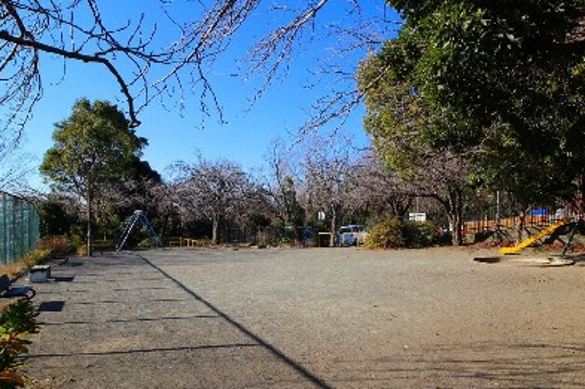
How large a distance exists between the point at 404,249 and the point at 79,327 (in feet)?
68.9

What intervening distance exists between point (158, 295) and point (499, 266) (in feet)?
34.3

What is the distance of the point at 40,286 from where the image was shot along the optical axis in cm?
1361

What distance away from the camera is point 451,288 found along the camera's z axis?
12.4 metres

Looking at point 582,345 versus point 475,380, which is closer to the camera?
point 475,380

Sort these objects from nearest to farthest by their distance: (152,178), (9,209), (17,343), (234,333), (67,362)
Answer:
(17,343) → (67,362) → (234,333) → (9,209) → (152,178)

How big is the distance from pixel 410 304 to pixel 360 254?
1536 cm

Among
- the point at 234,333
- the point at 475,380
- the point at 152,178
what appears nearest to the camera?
the point at 475,380

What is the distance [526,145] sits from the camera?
7.71m

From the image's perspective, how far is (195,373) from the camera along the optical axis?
18.7ft

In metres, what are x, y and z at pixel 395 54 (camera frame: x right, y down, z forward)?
(1.19, -1.61, 6.88)

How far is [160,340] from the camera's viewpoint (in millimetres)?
7364

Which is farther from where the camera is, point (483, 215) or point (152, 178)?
point (152, 178)

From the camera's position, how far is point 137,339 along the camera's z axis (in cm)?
750

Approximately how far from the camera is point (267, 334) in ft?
25.1

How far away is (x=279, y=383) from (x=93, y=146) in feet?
102

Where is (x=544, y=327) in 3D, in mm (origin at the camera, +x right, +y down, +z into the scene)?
(3318, 1747, 7581)

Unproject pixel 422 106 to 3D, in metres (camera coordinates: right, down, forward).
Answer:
(2.77, -1.87, 12.63)

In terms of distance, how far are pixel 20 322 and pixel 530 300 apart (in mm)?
8897

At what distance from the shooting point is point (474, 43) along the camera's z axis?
17.2 feet

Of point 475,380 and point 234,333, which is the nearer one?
point 475,380

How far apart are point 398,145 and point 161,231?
2587 cm

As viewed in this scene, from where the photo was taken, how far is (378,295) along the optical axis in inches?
448
